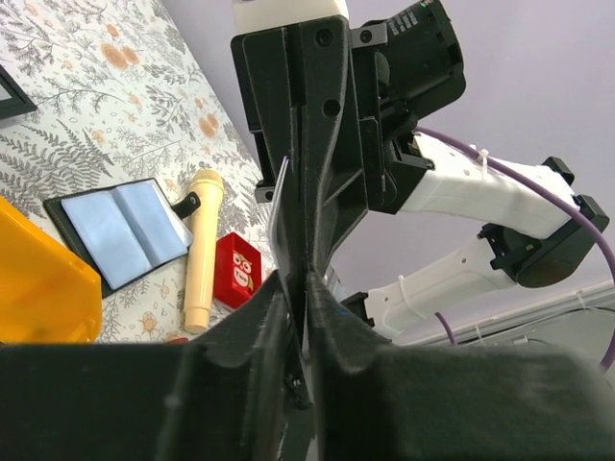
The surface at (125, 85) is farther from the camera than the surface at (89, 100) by seven centimetres.
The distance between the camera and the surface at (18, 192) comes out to thirty-two centimetres.
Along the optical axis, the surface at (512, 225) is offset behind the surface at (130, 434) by thirty-five centimetres.
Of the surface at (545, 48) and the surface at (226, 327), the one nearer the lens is the surface at (226, 327).
